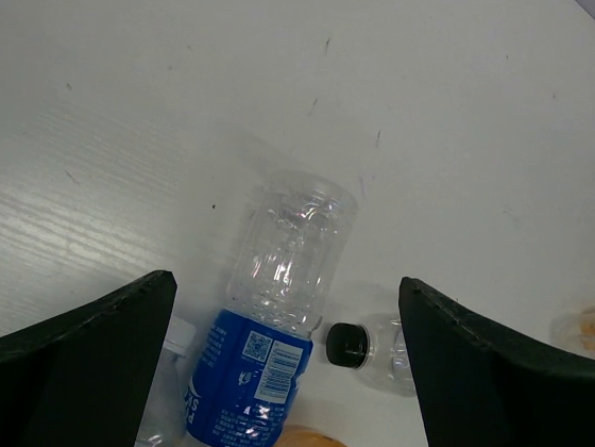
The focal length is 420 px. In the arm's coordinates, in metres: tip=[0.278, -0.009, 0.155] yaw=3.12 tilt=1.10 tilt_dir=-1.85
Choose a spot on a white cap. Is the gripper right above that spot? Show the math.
White cap: pixel (181, 331)
Going straight down, the gripper lands at: (193, 292)
Error right in the image ≈ -0.016 m
Error up in the image ≈ -0.022 m
Image right, in the arm's axes = (cos(yaw), sin(yaw)) = (cos(3.12), sin(3.12)) = (-1.000, 0.022)
Image up, in the arm's axes = (-sin(yaw), cos(yaw)) = (-0.022, -1.000)
Move = error right * image right + error up * image up = -0.016 * (-1.000, 0.022) + (-0.022) * (-0.022, -1.000) = (0.016, 0.022) m
Goal = tip + move = (0.278, -0.009) + (0.016, 0.022) = (0.294, 0.013) m
Distance to move = sqrt(0.016^2 + 0.022^2) = 0.027 m
Lined up (within 0.02 m)? 0.027 >= 0.02, so no
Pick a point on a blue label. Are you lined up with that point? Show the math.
Blue label: pixel (242, 390)
Going straight down, the gripper lands at: (193, 292)
Error right in the image ≈ 0.016 m
Error up in the image ≈ -0.053 m
Image right, in the arm's axes = (cos(yaw), sin(yaw)) = (cos(3.12), sin(3.12)) = (-1.000, 0.022)
Image up, in the arm's axes = (-sin(yaw), cos(yaw)) = (-0.022, -1.000)
Move = error right * image right + error up * image up = 0.016 * (-1.000, 0.022) + (-0.053) * (-0.022, -1.000) = (-0.015, 0.053) m
Goal = tip + move = (0.278, -0.009) + (-0.015, 0.053) = (0.263, 0.044) m
Distance to move = sqrt((-0.015)^2 + 0.053^2) = 0.055 m
Lined up (within 0.02 m)? 0.055 >= 0.02, so no
